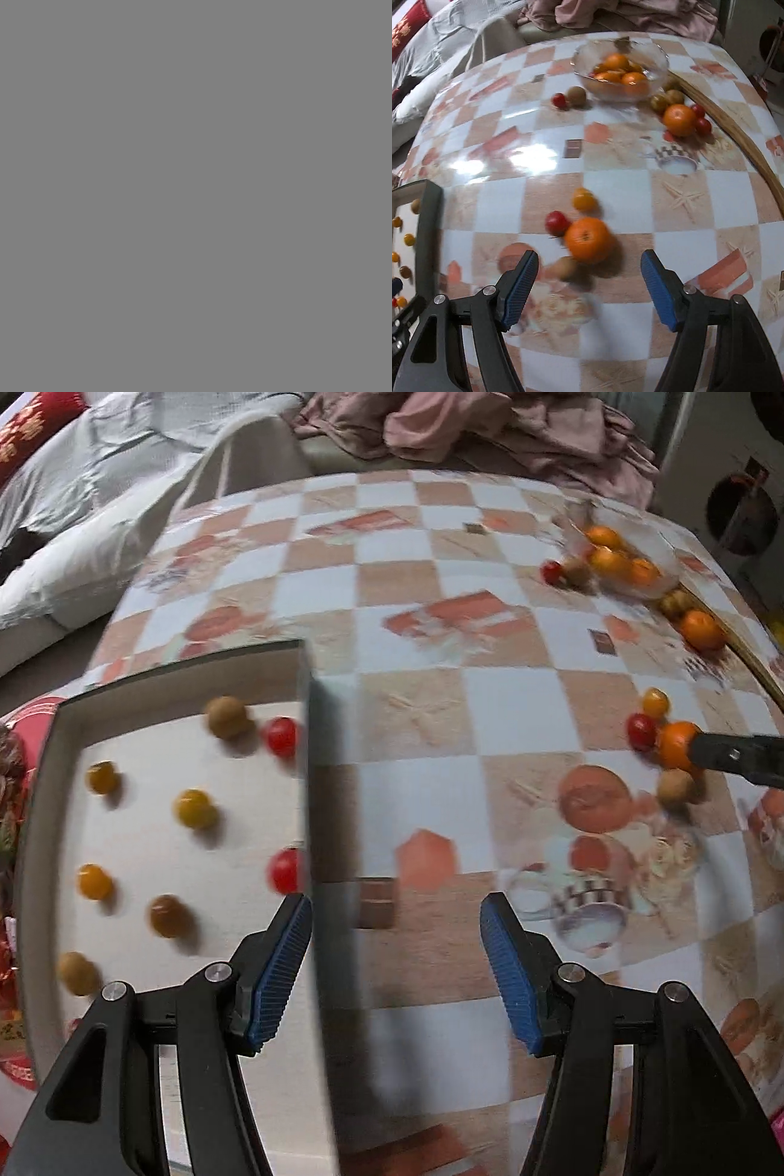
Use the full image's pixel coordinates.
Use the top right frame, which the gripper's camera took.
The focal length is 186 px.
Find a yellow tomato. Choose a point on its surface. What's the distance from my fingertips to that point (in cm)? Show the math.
Where the fingertips would meet: at (590, 257), depth ≈ 12.9 cm
Yellow tomato: at (583, 199), depth ≈ 16.1 cm
Forward = object depth − fingertip depth = 16.1 − 12.9 = 3.2 cm
Right of the fingertips ≈ -0.6 cm
Down from the fingertips ≈ -4.2 cm
Total distance = √(forward² + right² + down²) = √(3.2² + (-0.6)² + (-4.2)²) = 5.3 cm
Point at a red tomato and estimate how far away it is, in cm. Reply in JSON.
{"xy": [559, 99], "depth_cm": 20.8}
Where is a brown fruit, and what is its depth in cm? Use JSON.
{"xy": [566, 267], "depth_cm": 14.1}
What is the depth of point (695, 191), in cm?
16.4
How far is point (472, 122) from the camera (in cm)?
25.0
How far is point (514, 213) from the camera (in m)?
0.187
